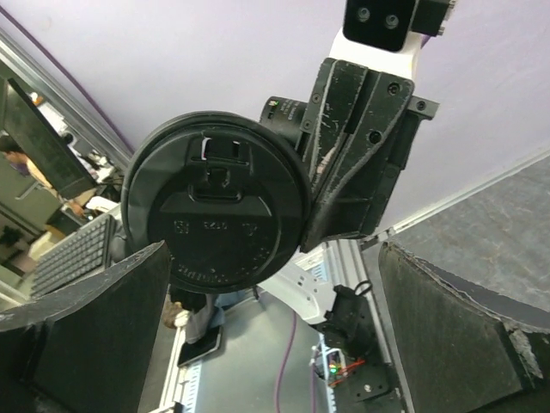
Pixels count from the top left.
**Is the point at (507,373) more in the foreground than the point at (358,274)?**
yes

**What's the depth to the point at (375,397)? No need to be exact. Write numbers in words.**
sixty centimetres

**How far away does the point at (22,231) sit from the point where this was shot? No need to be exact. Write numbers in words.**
five hundred twelve centimetres

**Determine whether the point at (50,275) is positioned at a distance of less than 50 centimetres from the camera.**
no

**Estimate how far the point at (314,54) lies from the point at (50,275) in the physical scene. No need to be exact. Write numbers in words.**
seventy-seven centimetres

